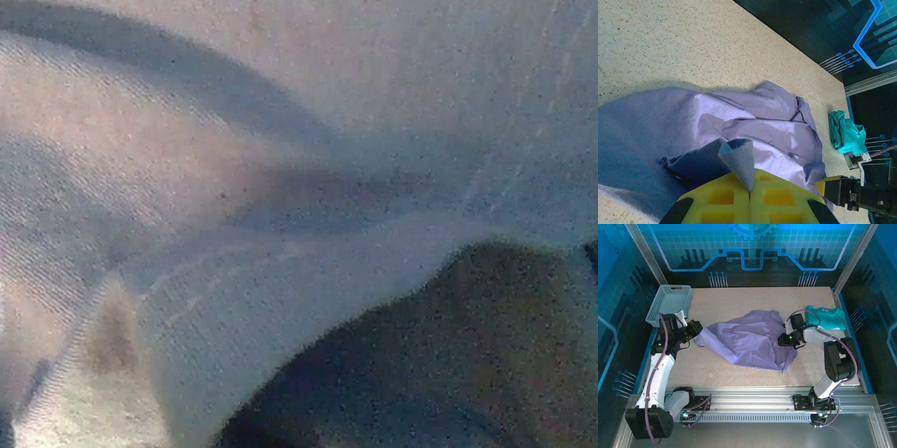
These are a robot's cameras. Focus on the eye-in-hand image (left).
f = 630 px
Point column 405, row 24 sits one hundred four millimetres from the camera.
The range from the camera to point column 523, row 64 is one hundred millimetres.
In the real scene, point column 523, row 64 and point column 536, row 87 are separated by four millimetres, point to point.
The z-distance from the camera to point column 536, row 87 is ninety-nine millimetres.
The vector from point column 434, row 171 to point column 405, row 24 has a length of twenty-three millimetres.
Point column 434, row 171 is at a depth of one hundred three millimetres.
